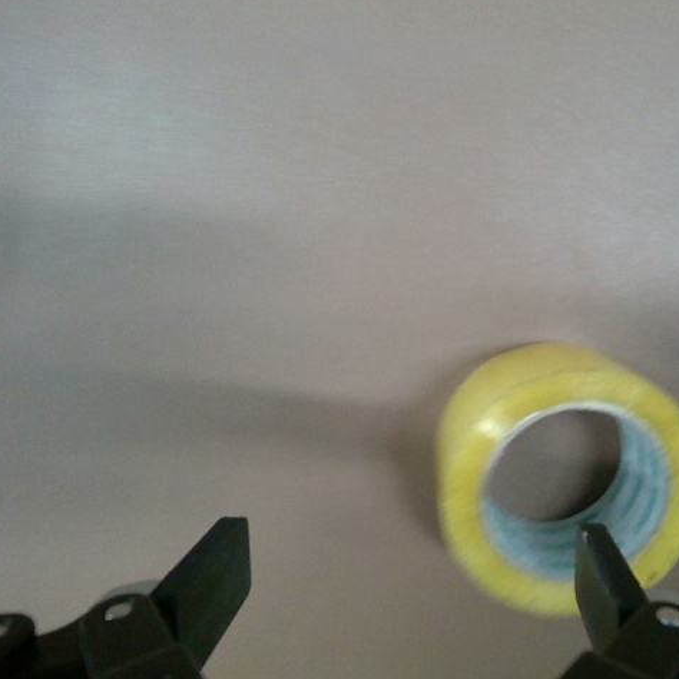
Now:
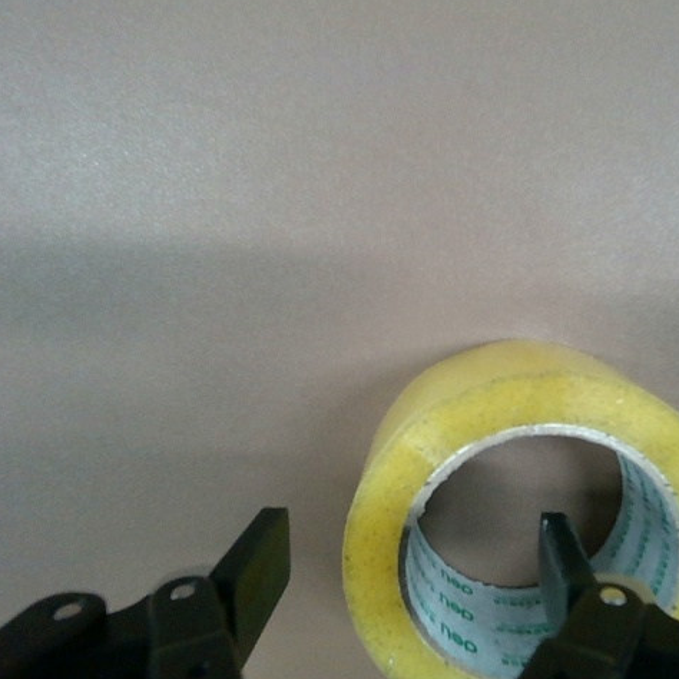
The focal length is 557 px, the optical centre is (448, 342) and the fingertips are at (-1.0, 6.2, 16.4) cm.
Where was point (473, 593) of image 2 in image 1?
[518, 522]
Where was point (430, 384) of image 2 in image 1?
[492, 378]
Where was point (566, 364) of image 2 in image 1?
[590, 363]
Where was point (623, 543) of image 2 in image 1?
[623, 488]
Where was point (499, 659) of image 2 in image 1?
[537, 562]
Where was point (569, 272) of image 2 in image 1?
[592, 292]
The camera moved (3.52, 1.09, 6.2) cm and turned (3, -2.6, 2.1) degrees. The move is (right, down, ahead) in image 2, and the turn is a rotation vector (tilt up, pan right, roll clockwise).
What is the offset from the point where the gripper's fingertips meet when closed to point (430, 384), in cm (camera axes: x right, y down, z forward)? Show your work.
Same point in image 1: (492, 378)
Lens distortion: small
With the camera's turn undone = (492, 378) rotated by (-3, 2.6, -2.1) degrees = (520, 406)
Shift in x = 520 - 430 = 90 px
Pixels from centre = 520 - 448 = 72 px
Depth = (focal length * move right - pixels from centre * move ahead) / shift = (557 * 3.52 - 72 * 6.2) / 90 = (1960.64 - 446.4) / 90 = 1514.24 / 90 = 16.8 cm
Right of the camera = (x - centre x) * depth / focal length = (430 - 448) * 16.8 / 557 = -0.5 cm
Down from the camera = (y - centre y) * depth / focal length = (384 - 342) * 16.8 / 557 = 1.3 cm
From the fingertips = (right, down, depth) - fingertips = (-0.5, 1.3, 16.8) - (-1.0, 6.2, 16.4) = (0.5, -4.9, 0.4) cm
If I closed now, would that point be between the fingertips? no
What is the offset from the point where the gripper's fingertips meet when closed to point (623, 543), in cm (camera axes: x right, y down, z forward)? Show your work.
Same point in image 1: (623, 488)
Lens distortion: small
With the camera's turn undone = (623, 488) rotated by (-3, 2.6, -2.1) degrees = (660, 515)
Shift in x = 660 - 623 = 37 px
Pixels from centre = 660 - 448 = 212 px
Depth = (focal length * move right - pixels from centre * move ahead) / shift = (557 * 3.52 - 212 * 6.2) / 37 = (1960.64 - 1314.4) / 37 = 646.24 / 37 = 17.5 cm
Right of the camera = (x - centre x) * depth / focal length = (623 - 448) * 17.5 / 557 = 5.5 cm
Down from the camera = (y - centre y) * depth / focal length = (543 - 342) * 17.5 / 557 = 6.3 cm
From the fingertips = (right, down, depth) - fingertips = (5.5, 6.3, 17.5) - (-1.0, 6.2, 16.4) = (6.5, 0.1, 1.1) cm
If I closed now, would that point be between the fingertips? no
